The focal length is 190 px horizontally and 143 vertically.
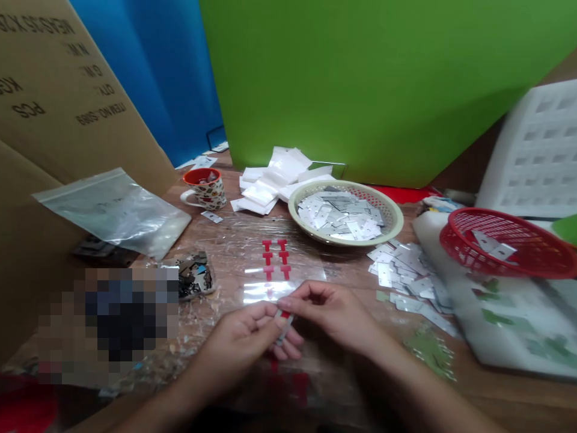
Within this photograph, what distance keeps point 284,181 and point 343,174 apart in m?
0.191

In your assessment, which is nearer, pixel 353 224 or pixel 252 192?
pixel 353 224

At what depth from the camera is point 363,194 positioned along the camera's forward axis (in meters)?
0.475

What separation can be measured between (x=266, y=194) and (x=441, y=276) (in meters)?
0.438

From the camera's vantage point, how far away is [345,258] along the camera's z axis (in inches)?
16.07

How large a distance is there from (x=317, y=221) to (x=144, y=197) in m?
0.379

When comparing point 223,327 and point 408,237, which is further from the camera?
point 408,237

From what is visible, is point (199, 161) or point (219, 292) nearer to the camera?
point (219, 292)

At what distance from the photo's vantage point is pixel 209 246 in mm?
403

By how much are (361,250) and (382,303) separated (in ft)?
0.432

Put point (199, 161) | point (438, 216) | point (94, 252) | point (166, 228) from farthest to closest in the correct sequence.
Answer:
1. point (199, 161)
2. point (438, 216)
3. point (166, 228)
4. point (94, 252)

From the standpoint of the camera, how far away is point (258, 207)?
1.555 feet

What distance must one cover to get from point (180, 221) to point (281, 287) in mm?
294

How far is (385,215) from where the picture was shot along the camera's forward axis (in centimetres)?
43.0

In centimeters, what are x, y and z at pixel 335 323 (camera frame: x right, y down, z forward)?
(4.9, 14.9, 20.3)

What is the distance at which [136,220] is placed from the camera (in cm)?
35.1

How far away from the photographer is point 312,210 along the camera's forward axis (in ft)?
1.412

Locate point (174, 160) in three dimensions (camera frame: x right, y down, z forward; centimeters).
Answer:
(-37.1, -24.2, 59.6)

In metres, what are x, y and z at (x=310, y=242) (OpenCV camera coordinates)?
(0.049, 0.078, 0.433)

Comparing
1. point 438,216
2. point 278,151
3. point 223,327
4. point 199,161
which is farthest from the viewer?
point 199,161

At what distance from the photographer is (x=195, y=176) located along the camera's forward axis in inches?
16.57

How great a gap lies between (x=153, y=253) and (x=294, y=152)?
1.527 ft

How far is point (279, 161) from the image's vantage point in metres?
0.514
